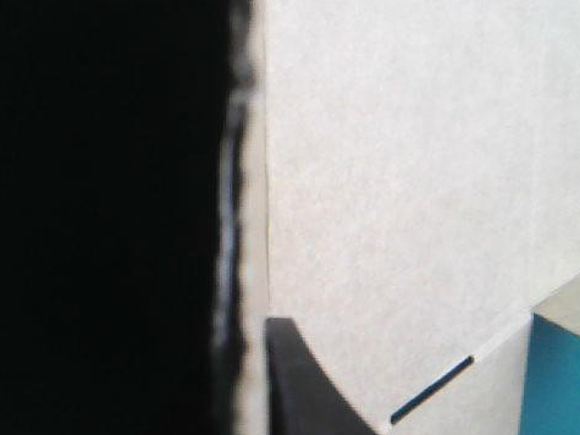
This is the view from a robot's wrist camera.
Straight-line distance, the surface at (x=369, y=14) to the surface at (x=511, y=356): 170 millimeters.
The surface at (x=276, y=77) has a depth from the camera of 139 millimeters.
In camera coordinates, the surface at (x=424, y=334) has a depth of 209 millimeters.
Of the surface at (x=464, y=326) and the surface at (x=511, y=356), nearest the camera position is the surface at (x=464, y=326).
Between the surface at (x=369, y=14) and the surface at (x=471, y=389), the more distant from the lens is the surface at (x=471, y=389).
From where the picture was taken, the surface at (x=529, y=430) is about 293 millimeters away.
